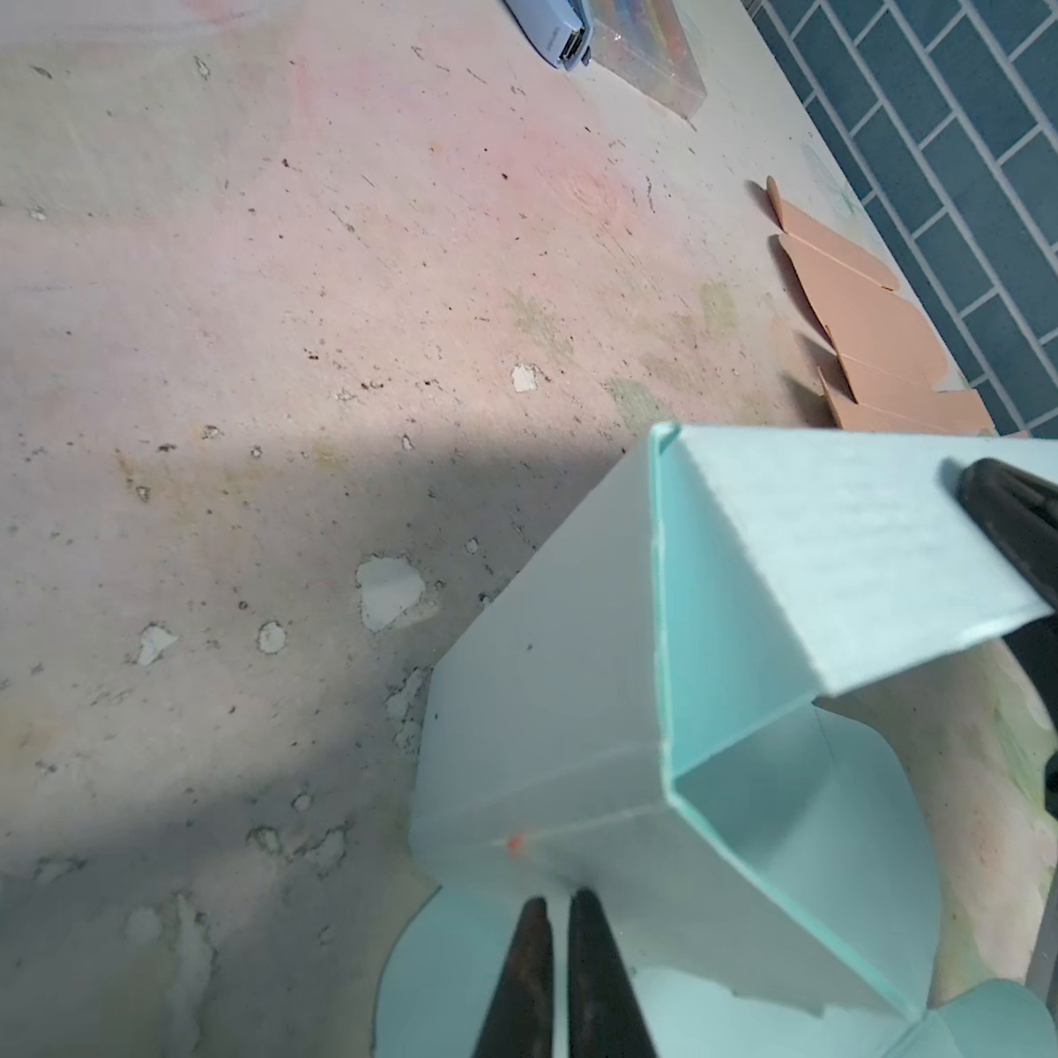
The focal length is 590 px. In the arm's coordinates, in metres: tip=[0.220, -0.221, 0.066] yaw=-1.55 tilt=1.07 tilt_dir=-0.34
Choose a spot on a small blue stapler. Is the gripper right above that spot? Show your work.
Small blue stapler: pixel (565, 46)
Going straight down, the gripper lands at: (413, 925)
Error right in the image ≈ 0.034 m
Error up in the image ≈ 0.395 m
Image right, in the arm's axes = (cos(yaw), sin(yaw)) = (cos(-1.55), sin(-1.55)) = (0.021, -1.000)
Image up, in the arm's axes = (-sin(yaw), cos(yaw)) = (1.000, 0.021)
Move = error right × image right + error up × image up = 0.034 × (0.021, -1.000) + 0.395 × (1.000, 0.021) = (0.396, -0.026) m
Target = tip + move = (0.220, -0.221) + (0.396, -0.026) = (0.616, -0.247) m
Distance to move = √(0.396² + (-0.026)²) = 0.397 m
Lined up (within 0.02 m)? 0.397 ≥ 0.02, so no
